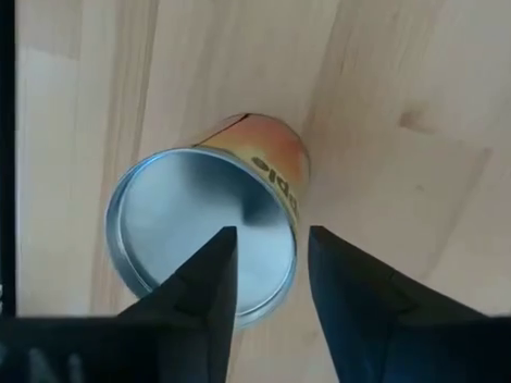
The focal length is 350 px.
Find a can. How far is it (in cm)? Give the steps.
Location: (223, 181)
Endpoints: (110, 200), (297, 228)
Size in the image = √((297 − 110)² + (228 − 200)²) = 189 px
True size ≈ 6.6 cm
Depth = focal length × true size / size in the image = 350 × 6.6 / 189 = 12.2 cm
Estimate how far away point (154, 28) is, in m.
0.198
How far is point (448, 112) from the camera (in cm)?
17.6
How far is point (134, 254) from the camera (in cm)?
13.5
